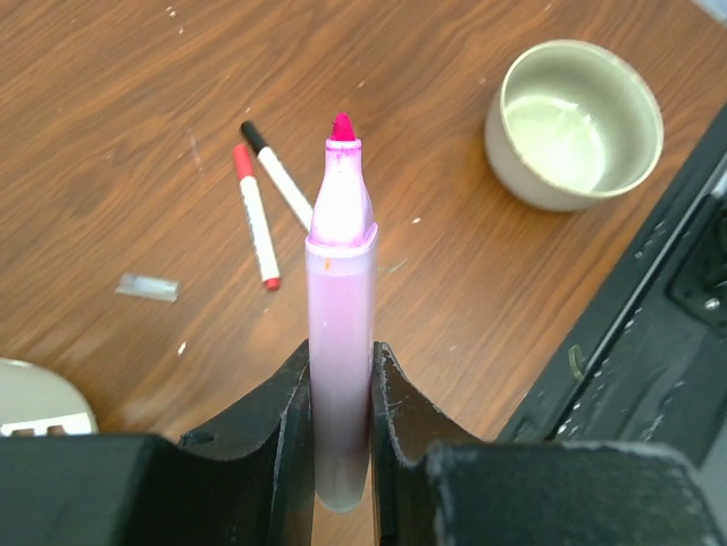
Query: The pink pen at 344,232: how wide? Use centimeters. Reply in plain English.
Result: The estimated width of the pink pen at 344,232 is 1.5 cm.
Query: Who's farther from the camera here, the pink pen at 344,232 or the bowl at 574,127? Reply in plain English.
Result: Comparing the pink pen at 344,232 with the bowl at 574,127, the object at greater depth is the bowl.
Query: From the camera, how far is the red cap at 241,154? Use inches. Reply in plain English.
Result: Looking through the camera, the red cap at 241,154 is about 14.3 in away.
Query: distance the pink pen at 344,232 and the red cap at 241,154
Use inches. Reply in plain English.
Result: Between the pink pen at 344,232 and the red cap at 241,154, the distance is 12.0 in.
